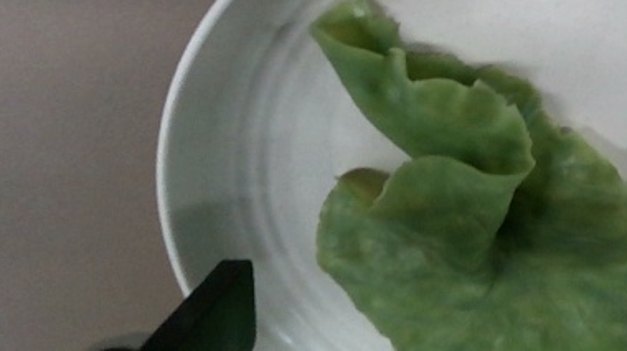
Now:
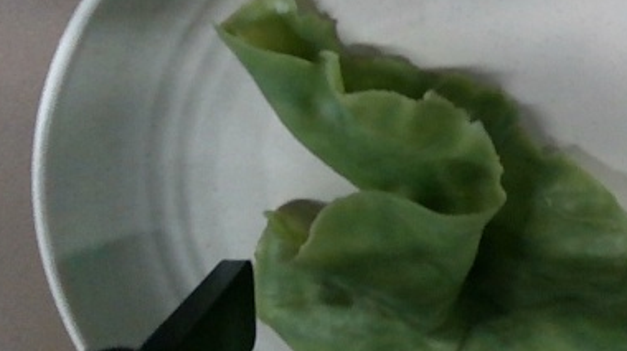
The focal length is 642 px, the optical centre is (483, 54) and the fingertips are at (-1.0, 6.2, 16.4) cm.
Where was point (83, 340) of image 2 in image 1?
[187, 282]
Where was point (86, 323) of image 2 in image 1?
[187, 267]
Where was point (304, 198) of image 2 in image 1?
[365, 167]
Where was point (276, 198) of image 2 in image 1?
[340, 167]
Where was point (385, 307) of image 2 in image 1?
[433, 252]
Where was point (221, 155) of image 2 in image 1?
[297, 132]
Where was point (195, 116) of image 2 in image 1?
[278, 99]
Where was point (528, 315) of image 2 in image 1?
[545, 264]
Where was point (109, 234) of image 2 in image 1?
[205, 196]
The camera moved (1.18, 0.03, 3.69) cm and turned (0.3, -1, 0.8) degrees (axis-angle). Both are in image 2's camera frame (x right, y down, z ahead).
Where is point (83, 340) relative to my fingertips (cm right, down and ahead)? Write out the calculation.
Same point in image 1: (187, 282)
Lens distortion: small
Without the rotation = (187, 282) rotated by (-0.3, 1, -0.8) degrees = (203, 288)
Shift in x = 203 - 83 = 120 px
Pixels from centre = 203 - 483 = -280 px
Depth = (focal length * move right - pixels from centre * move ahead) / shift = (642 * 1.18 - (-280) * 3.69) / 120 = (757.56 - (-1033.2)) / 120 = 1790.76 / 120 = 14.9 cm
Right of the camera = (x - centre x) * depth / focal length = (83 - 483) * 14.9 / 642 = -9.3 cm
Down from the camera = (y - centre y) * depth / focal length = (340 - 54) * 14.9 / 642 = 6.6 cm
From the fingertips = (right, down, depth) - fingertips = (-9.3, 6.6, 14.9) - (-1.0, 6.2, 16.4) = (-8.3, 0.4, -1.5) cm
Between the fingers? no
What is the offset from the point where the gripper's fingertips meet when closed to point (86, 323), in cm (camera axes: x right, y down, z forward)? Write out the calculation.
Same point in image 1: (187, 267)
Lens distortion: small
Without the rotation = (187, 267) rotated by (-0.3, 1, -0.8) degrees = (203, 273)
Shift in x = 203 - 86 = 117 px
Pixels from centre = 203 - 483 = -280 px
Depth = (focal length * move right - pixels from centre * move ahead) / shift = (642 * 1.18 - (-280) * 3.69) / 117 = (757.56 - (-1033.2)) / 117 = 1790.76 / 117 = 15.3 cm
Right of the camera: about -9.6 cm
Down from the camera: about 6.5 cm
From the fingertips = (right, down, depth) - fingertips = (-9.6, 6.5, 15.3) - (-1.0, 6.2, 16.4) = (-8.6, 0.3, -1.1) cm
Between the fingers? no
